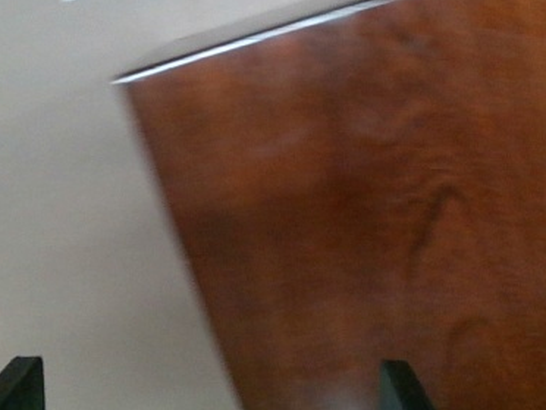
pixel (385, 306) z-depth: 13.9 inches
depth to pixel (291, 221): 13.0 inches
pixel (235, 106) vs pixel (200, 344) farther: pixel (200, 344)
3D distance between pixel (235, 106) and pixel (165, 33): 8.7 inches
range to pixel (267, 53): 11.7 inches
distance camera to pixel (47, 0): 18.5 inches
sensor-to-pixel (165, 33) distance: 19.2 inches
